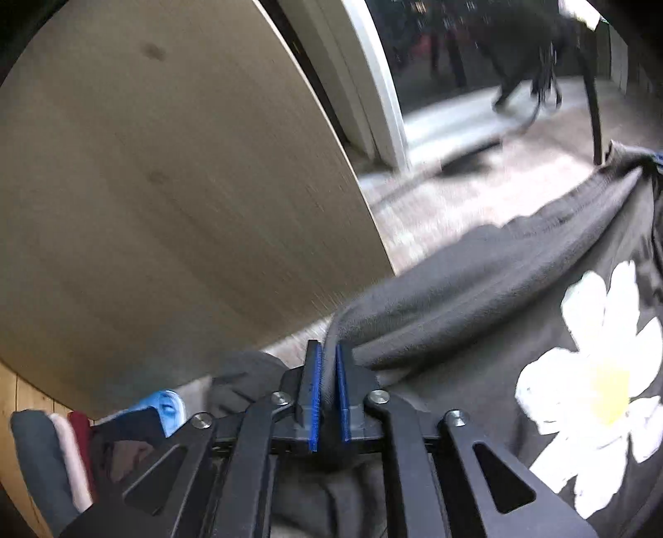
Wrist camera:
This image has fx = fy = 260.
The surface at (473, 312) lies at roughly 127 millimetres from the camera.
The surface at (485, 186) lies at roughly 218 millimetres from the camera.
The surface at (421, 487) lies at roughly 42 millimetres from the camera.
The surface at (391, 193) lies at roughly 252 millimetres from the camera.
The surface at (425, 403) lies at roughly 138 millimetres from the camera.
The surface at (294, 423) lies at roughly 72 millimetres from the camera.
